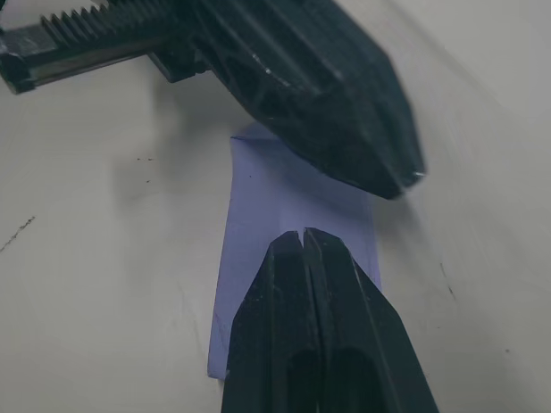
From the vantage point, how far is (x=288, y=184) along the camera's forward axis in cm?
11.7

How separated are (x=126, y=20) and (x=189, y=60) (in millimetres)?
21

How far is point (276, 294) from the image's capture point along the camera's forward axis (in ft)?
0.220

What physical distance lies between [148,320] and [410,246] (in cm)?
8.4

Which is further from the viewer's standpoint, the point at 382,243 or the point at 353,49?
the point at 382,243

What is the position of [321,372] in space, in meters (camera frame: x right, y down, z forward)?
(0.008, 0.029, 0.061)

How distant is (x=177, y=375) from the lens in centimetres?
9.4

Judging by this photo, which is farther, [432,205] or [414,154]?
[432,205]

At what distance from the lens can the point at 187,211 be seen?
0.120 m

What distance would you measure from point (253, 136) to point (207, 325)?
7.1 cm

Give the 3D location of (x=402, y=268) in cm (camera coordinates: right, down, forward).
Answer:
(3.9, 1.9, 10.9)

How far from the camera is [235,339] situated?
0.210 feet

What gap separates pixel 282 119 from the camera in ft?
0.282

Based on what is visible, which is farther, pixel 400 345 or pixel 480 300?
pixel 480 300

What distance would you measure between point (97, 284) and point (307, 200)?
72mm

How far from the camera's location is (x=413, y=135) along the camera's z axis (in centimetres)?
8.5

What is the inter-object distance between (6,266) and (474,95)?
0.189 m

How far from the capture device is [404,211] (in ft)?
0.386

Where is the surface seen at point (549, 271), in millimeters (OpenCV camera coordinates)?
(84, 20, 106)

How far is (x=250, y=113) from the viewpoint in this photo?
9.4cm

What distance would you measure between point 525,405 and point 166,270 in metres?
0.105
